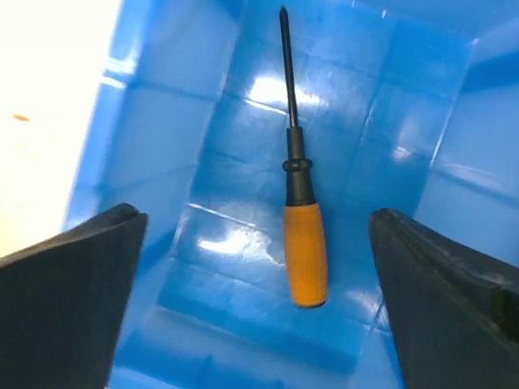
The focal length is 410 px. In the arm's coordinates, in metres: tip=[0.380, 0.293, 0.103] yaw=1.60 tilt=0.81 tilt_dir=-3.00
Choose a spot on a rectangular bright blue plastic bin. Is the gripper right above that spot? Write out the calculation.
Rectangular bright blue plastic bin: pixel (170, 78)
Going straight down, the gripper lands at: (276, 182)
Gap right in the picture ≈ -0.039 m
Gap up in the picture ≈ 0.052 m
Picture right, in the arm's axes = (cos(yaw), sin(yaw)) = (cos(1.60), sin(1.60)) = (-0.029, 1.000)
Picture up, in the arm's axes = (-sin(yaw), cos(yaw)) = (-1.000, -0.029)
Move = gap right × picture right + gap up × picture up = -0.039 × (-0.029, 1.000) + 0.052 × (-1.000, -0.029) = (-0.051, -0.041) m
Target = tip + move = (0.380, 0.293) + (-0.051, -0.041) = (0.329, 0.252) m
Length of the move = √((-0.051)² + (-0.041)²) = 0.065 m
Lined up (within 0.02 m)? 0.065 ≥ 0.02, so no
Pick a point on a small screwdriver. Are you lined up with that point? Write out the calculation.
Small screwdriver: pixel (300, 182)
Going straight down, the gripper lands at: (276, 182)
Gap right in the picture ≈ 0.014 m
Gap up in the picture ≈ 0.001 m
Picture right, in the arm's axes = (cos(yaw), sin(yaw)) = (cos(1.60), sin(1.60)) = (-0.029, 1.000)
Picture up, in the arm's axes = (-sin(yaw), cos(yaw)) = (-1.000, -0.029)
Move = gap right × picture right + gap up × picture up = 0.014 × (-0.029, 1.000) + 0.001 × (-1.000, -0.029) = (-0.001, 0.014) m
Target = tip + move = (0.380, 0.293) + (-0.001, 0.014) = (0.379, 0.307) m
Length of the move = √((-0.001)² + 0.014²) = 0.014 m
Lined up (within 0.02 m)? 0.014 < 0.02, so yes
